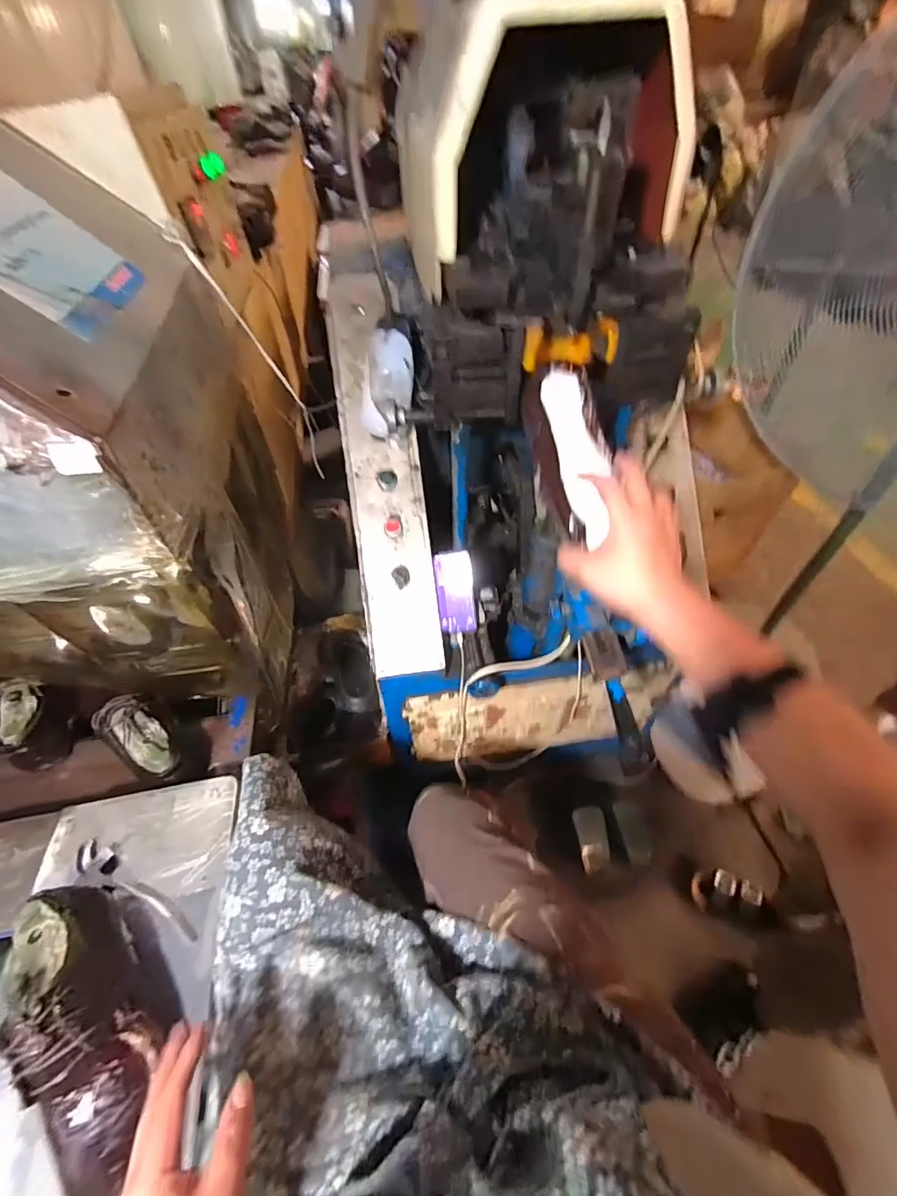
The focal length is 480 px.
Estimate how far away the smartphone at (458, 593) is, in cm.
94.8
